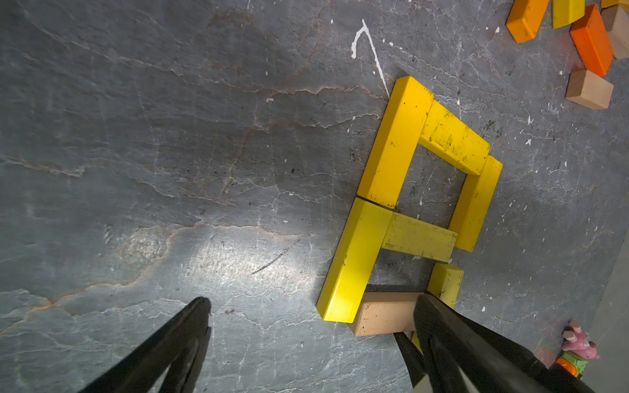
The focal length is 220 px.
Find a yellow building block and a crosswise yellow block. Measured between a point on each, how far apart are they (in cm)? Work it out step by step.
Yellow building block: pixel (394, 148), depth ≈ 16.4 cm
Crosswise yellow block: pixel (370, 217), depth ≈ 16.7 cm
Offset across the image ≈ 5.2 cm
Depth offset = 16.7 − 16.4 = 0.3 cm
Distance = √(offset across the image² + depth offset²) = √(5.2² + 0.3²) = 5.2 cm
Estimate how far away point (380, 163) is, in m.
0.161
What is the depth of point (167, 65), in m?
0.115
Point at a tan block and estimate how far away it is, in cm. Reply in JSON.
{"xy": [385, 310], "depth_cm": 19.0}
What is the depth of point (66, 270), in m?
0.112
